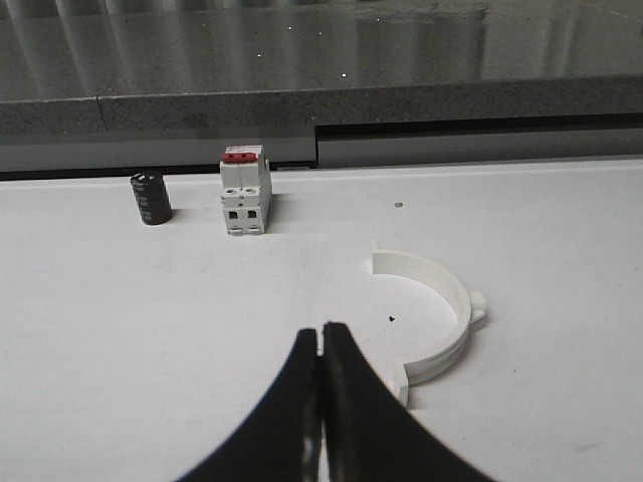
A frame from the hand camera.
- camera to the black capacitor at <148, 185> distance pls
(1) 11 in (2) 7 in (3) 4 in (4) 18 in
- (4) 18 in
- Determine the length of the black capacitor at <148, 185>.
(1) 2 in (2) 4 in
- (1) 2 in
